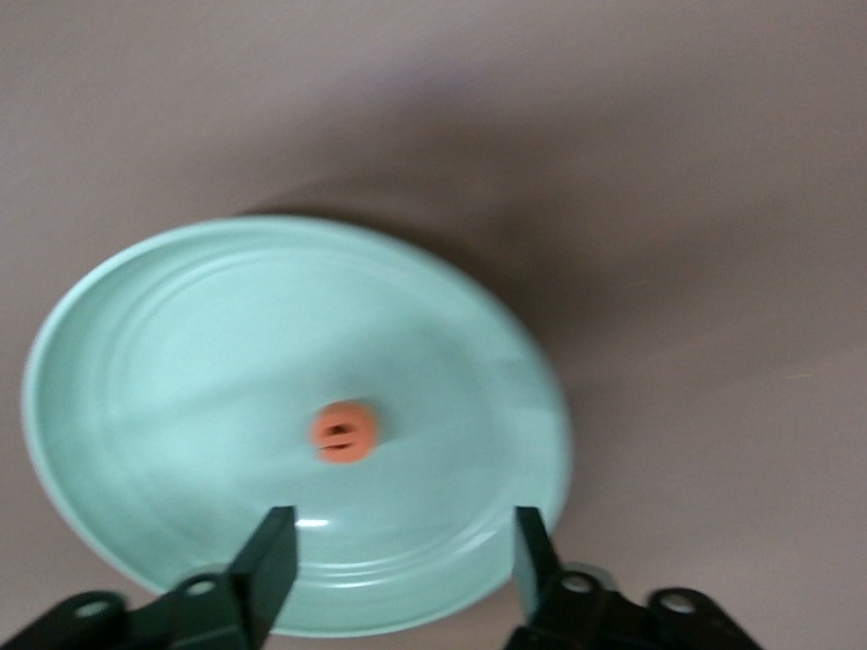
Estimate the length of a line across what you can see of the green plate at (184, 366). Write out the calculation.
Actual size ≈ 19.3 cm
Edge pixels: (38, 336), (560, 509)
Size in the image = sqrt((560 - 38)^2 + (509 - 336)^2) = 550 px
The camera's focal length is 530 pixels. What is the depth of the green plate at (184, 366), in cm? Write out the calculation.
Distance = focal length * actual size / size in the image = 530 * 19.3 / 550 = 18.6 cm
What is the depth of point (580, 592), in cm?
10.8
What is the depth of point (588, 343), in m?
0.198
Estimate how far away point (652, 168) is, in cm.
16.9
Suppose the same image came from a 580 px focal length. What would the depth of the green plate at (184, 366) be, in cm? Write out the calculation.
Distance = focal length * actual size / size in the image = 580 * 19.3 / 550 = 20.4 cm
